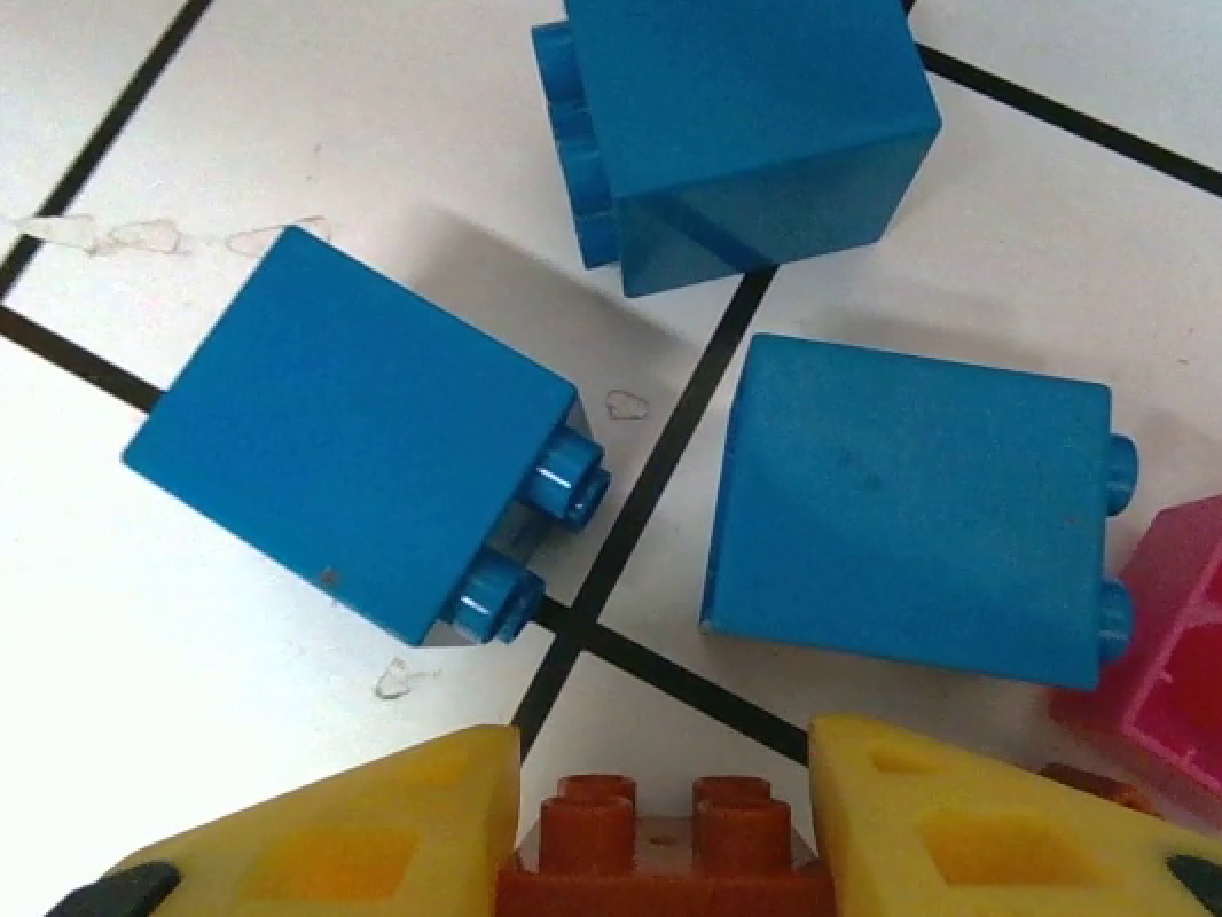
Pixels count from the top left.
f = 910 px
The Euclidean distance from the orange-brown brick at [608, 895] to the blue brick at [913, 505] measures 2 inches.
